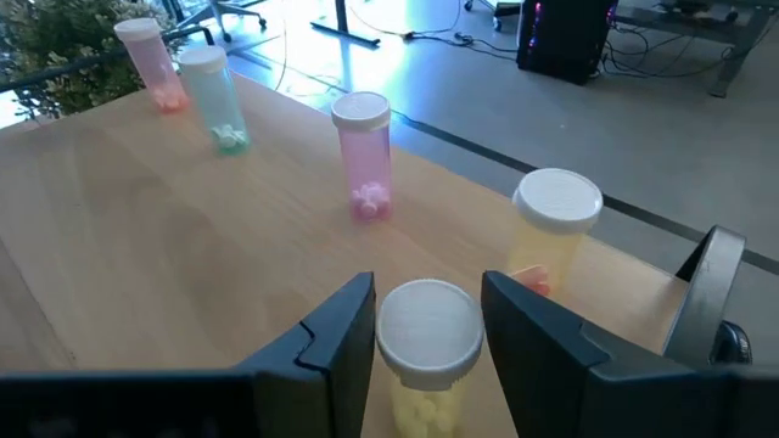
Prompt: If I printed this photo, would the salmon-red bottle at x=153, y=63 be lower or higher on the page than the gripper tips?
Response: The salmon-red bottle at x=153, y=63 is higher in the photo.

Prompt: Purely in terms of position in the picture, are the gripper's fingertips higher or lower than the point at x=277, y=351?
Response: The gripper's fingertips are higher in the picture.

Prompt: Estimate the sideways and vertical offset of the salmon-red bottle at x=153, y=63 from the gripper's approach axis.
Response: Shift 0.184 meters to the left and 0.062 meters up.

